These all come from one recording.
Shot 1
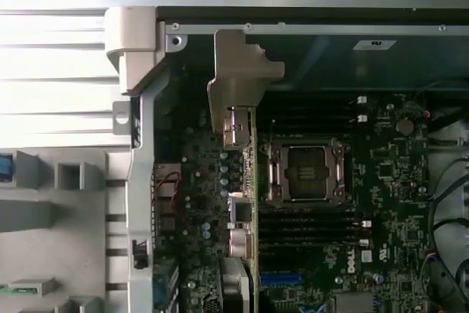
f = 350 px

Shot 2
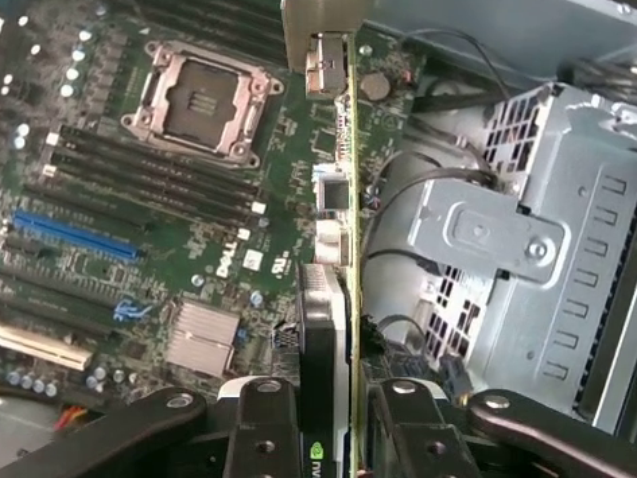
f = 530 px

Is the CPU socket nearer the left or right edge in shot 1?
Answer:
Right
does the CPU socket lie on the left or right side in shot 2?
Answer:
Left
